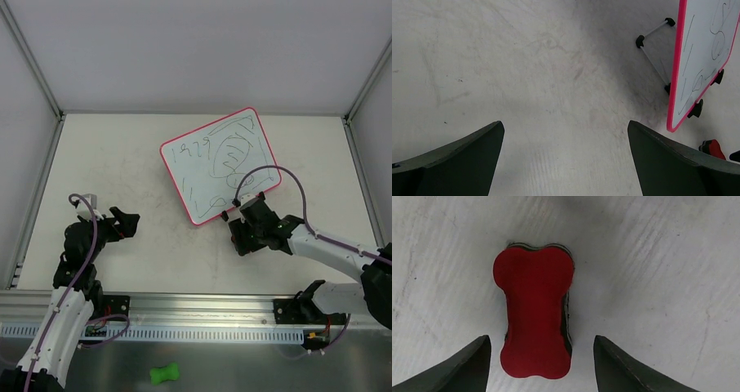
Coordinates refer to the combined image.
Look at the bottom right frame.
Operator: Moving forward 0.85 in along where it's aimed, does the hand stay short of the red eraser @ (533, 312)? Format: JSON
Robot: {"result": false}
